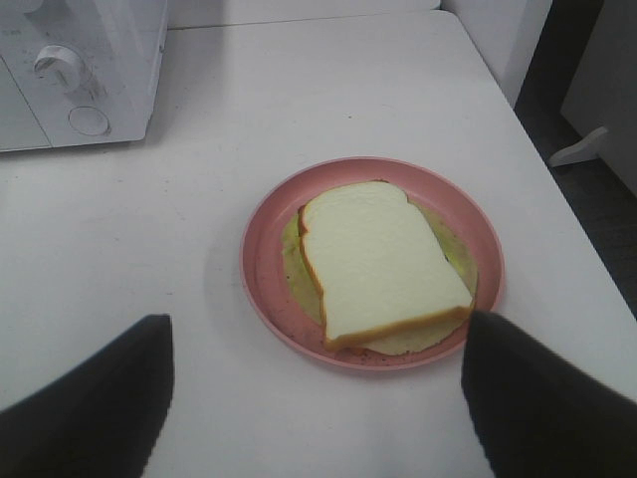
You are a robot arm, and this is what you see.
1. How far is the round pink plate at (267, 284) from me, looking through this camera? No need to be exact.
~16 inches.
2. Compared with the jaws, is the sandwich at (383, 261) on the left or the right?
Right.
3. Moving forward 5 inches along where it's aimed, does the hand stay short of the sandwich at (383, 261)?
Yes.
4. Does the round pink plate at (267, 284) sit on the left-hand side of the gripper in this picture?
Yes.
